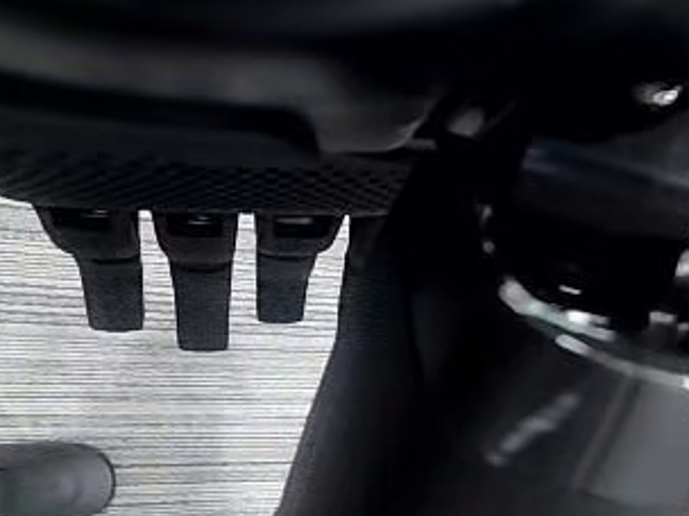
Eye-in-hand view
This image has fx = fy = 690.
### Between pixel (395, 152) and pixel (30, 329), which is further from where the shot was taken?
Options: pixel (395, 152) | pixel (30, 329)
pixel (30, 329)

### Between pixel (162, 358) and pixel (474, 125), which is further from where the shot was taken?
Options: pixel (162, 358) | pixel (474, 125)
pixel (162, 358)

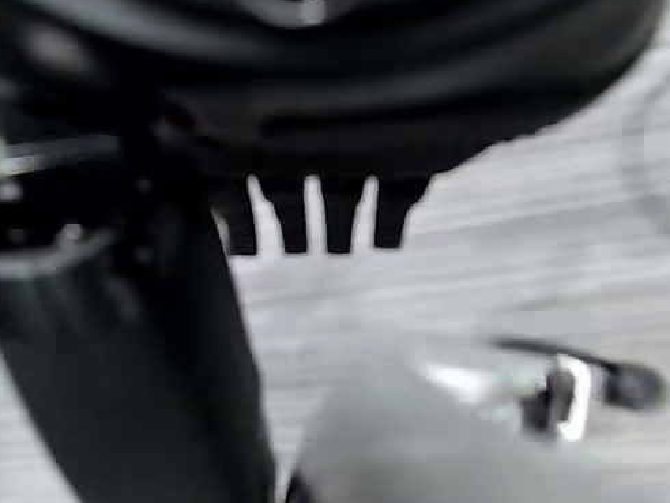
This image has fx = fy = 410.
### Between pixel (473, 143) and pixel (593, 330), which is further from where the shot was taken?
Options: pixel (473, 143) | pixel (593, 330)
pixel (593, 330)

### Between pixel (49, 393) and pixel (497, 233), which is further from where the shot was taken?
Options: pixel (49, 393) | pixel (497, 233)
pixel (497, 233)

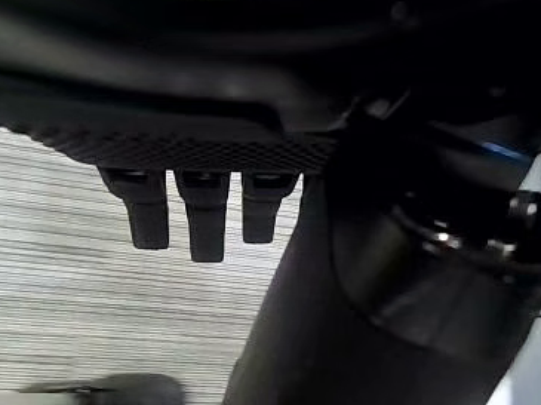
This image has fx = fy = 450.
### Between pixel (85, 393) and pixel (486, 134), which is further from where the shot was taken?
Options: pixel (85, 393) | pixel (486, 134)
pixel (85, 393)

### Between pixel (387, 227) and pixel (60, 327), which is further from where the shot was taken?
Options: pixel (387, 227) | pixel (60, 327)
pixel (60, 327)

